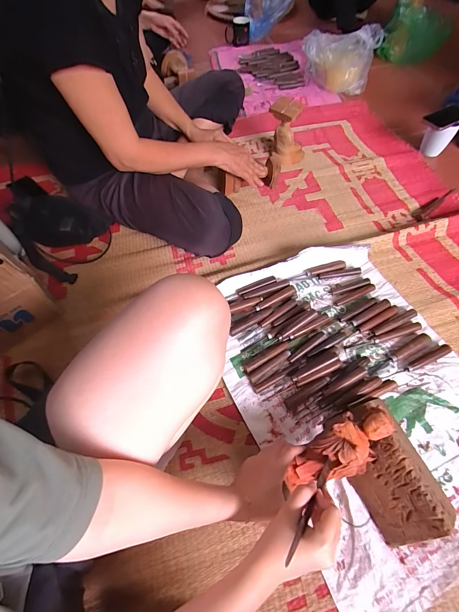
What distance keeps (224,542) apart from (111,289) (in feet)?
1.953

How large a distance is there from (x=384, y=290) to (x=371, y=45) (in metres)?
1.106

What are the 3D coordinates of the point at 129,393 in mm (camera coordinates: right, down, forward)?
(-106, 92, 307)

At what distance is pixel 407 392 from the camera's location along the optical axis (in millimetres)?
595

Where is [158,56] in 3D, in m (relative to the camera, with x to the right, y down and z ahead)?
(-0.293, -1.035, 1.200)

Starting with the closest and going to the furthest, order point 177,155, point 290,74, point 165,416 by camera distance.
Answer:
point 165,416
point 177,155
point 290,74

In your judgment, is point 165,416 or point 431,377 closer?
point 165,416

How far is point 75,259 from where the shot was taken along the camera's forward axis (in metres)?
0.788

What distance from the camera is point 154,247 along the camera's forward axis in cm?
81.2

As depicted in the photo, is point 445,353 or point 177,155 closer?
point 445,353

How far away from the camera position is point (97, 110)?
1.808ft

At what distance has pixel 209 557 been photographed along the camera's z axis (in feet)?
1.572

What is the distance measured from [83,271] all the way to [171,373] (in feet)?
1.919

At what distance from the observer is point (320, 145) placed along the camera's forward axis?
1.037 meters

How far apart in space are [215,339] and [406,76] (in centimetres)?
168.2

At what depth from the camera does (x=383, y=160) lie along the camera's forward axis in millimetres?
973

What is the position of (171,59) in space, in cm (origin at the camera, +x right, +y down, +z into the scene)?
(-24.0, -101.9, 119.8)

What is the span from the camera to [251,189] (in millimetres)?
927

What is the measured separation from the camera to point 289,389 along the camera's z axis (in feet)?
1.993

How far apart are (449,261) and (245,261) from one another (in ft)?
1.784

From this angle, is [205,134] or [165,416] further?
[205,134]

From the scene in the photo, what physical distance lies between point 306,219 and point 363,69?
842 millimetres

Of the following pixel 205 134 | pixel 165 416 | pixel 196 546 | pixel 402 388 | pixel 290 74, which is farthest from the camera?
pixel 290 74
